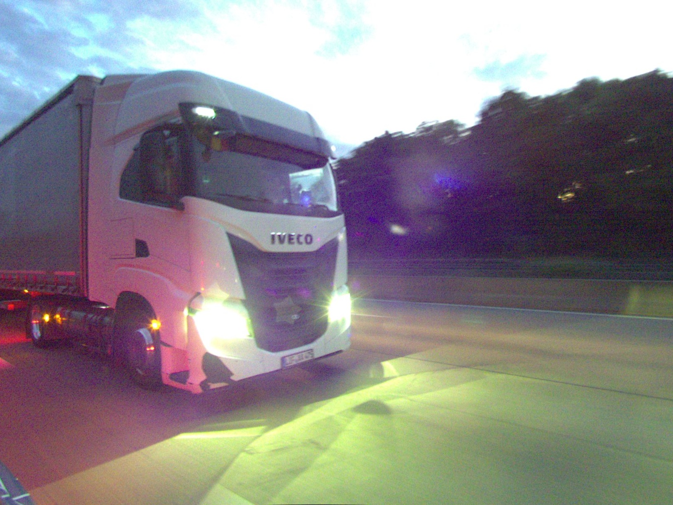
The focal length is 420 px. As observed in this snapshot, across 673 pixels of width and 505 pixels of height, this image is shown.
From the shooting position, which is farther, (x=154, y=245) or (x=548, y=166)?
(x=548, y=166)

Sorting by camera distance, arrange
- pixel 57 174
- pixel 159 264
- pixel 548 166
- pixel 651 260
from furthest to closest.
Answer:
pixel 548 166 → pixel 651 260 → pixel 57 174 → pixel 159 264

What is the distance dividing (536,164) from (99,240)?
3542 centimetres

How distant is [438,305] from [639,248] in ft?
88.4

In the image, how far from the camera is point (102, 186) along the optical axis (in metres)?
5.49

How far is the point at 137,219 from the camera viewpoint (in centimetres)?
556

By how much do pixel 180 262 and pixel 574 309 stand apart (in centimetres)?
1041

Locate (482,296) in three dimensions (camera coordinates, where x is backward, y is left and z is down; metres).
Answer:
(-13.18, -4.51, 1.32)

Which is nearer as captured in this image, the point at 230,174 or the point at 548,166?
the point at 230,174

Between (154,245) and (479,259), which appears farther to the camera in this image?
(479,259)

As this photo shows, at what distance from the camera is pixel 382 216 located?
47379 mm

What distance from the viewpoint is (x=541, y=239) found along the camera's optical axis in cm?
3589

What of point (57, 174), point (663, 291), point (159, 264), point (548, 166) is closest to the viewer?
point (159, 264)

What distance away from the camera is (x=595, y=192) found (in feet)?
108

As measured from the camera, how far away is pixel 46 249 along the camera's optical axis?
21.6ft

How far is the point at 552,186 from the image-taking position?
3377cm

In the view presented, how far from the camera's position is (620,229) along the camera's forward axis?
111 ft

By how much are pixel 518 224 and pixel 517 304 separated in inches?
1043

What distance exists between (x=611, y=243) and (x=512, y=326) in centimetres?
2963

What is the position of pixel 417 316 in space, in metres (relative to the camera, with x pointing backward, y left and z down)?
(-10.49, -2.01, 1.54)

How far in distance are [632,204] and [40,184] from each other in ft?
114

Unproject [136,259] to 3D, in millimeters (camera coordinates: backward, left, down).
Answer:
(-5558, 2705, 89)

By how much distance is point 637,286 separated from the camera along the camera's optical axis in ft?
35.6
